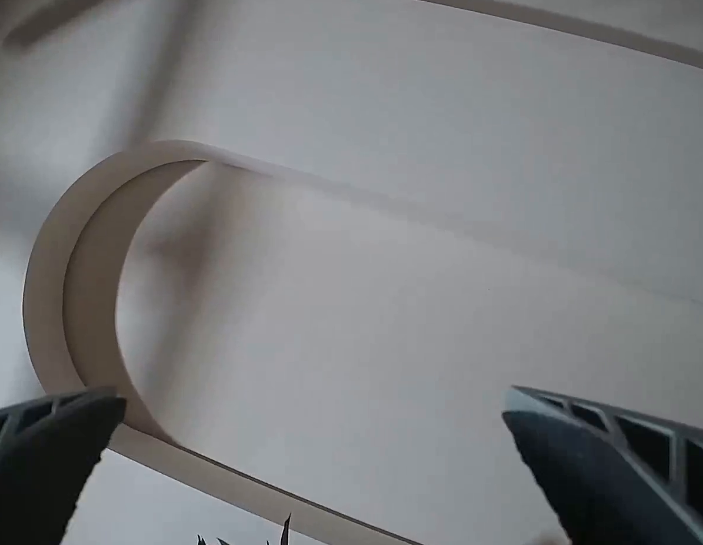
depth at the point at column 359, row 379: 149 centimeters
the point at column 591, row 295 distance from the point at column 359, row 379: 62 centimeters
viewer distance to the point at column 23, row 376: 143 centimeters
depth at the point at column 591, row 295: 142 centimeters
the point at column 422, row 412 observed depth: 146 centimeters
depth reading for the point at column 256, row 153: 139 centimeters
the point at column 556, row 319 depth: 143 centimeters
